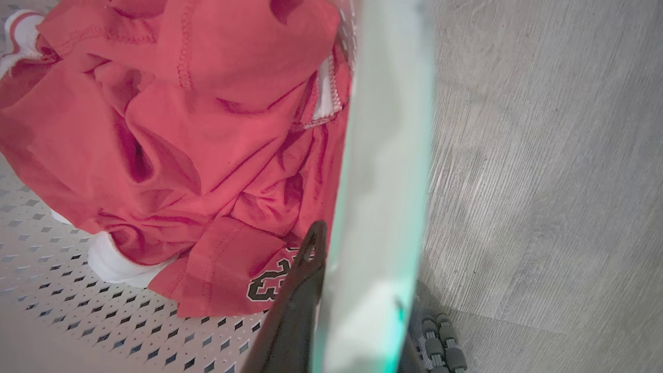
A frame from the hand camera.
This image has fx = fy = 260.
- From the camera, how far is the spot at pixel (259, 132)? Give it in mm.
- 129 millimetres
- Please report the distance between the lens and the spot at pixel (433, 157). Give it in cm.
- 34.5 centimetres
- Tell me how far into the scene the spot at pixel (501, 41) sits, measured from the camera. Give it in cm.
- 30.8 centimetres
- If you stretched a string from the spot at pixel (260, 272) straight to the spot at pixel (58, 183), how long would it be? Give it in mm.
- 145 millimetres
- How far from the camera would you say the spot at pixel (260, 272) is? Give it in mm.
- 169 millimetres
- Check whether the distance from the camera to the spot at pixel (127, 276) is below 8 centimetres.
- no
